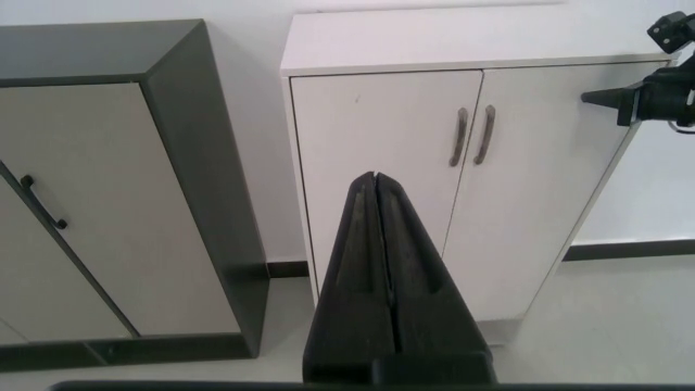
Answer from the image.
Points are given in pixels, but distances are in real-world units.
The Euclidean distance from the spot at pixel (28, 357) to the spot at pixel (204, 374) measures 0.441 m.
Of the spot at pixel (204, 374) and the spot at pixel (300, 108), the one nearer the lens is the spot at pixel (300, 108).
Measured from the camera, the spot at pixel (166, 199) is 0.569 m away.
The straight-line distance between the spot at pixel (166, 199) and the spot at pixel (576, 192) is 0.678 m.
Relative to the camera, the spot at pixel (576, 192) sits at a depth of 0.592 m.
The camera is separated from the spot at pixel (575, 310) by 1.004 m.
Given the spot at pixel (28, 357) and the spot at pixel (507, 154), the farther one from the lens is the spot at pixel (28, 357).
